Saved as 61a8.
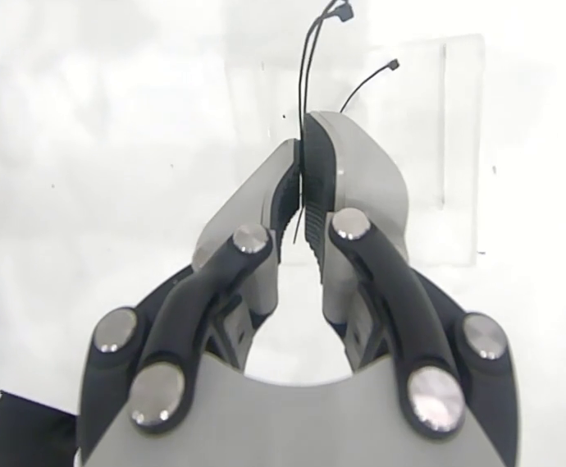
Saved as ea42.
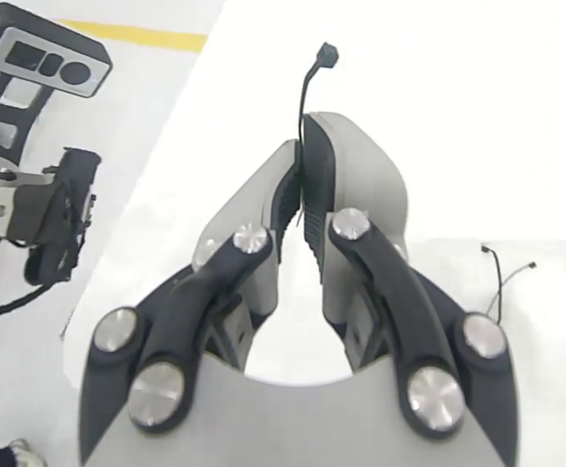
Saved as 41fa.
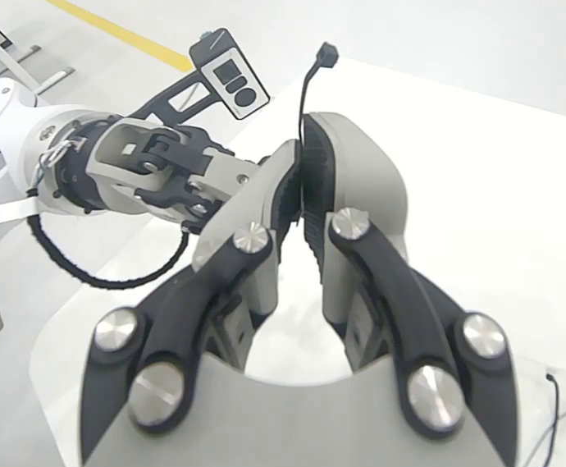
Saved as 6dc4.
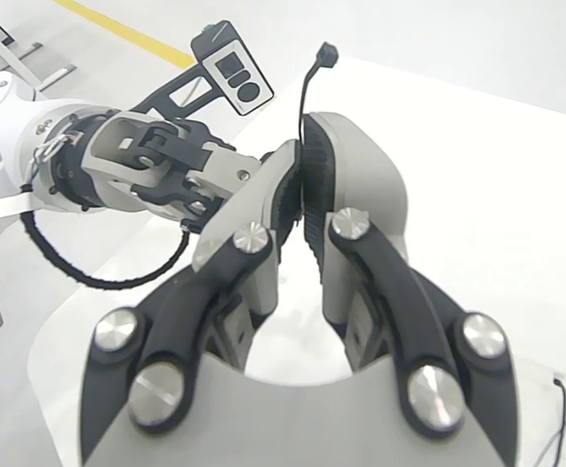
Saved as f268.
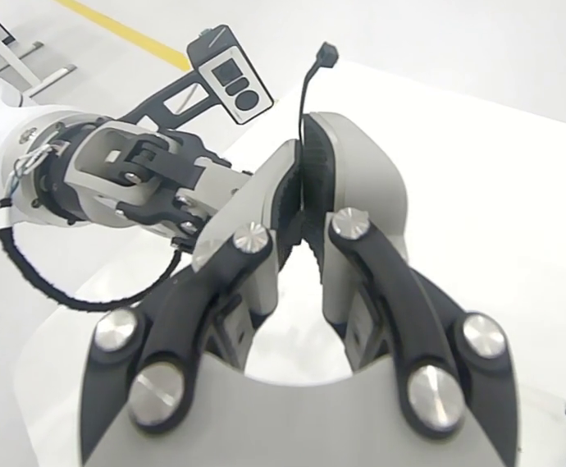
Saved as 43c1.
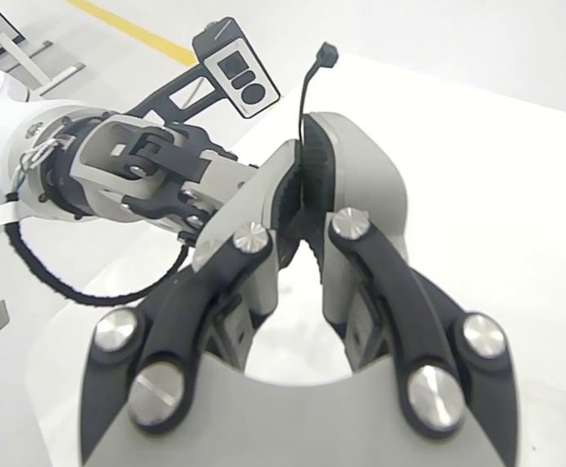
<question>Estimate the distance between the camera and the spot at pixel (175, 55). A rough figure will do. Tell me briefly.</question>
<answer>2060 mm.</answer>
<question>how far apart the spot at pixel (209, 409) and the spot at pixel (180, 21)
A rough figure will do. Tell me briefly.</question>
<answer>Approximately 2765 mm.</answer>
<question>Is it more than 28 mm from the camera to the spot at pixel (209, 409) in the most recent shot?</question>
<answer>Yes.</answer>
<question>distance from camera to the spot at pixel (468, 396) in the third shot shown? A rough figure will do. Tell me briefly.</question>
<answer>Maybe 71 mm.</answer>
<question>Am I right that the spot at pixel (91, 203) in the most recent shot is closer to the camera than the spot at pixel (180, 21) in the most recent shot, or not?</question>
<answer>Yes.</answer>
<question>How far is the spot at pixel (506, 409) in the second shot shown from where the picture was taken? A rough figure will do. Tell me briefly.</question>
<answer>70 mm or so.</answer>
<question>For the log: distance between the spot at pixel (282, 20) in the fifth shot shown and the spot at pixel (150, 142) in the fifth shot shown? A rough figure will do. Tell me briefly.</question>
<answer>Roughly 2108 mm.</answer>
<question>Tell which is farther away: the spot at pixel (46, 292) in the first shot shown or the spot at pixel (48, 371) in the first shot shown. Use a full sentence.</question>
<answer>The spot at pixel (48, 371) in the first shot shown is deeper.</answer>
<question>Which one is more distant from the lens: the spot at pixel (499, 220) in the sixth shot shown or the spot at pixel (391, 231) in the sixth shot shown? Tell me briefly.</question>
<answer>the spot at pixel (499, 220) in the sixth shot shown</answer>
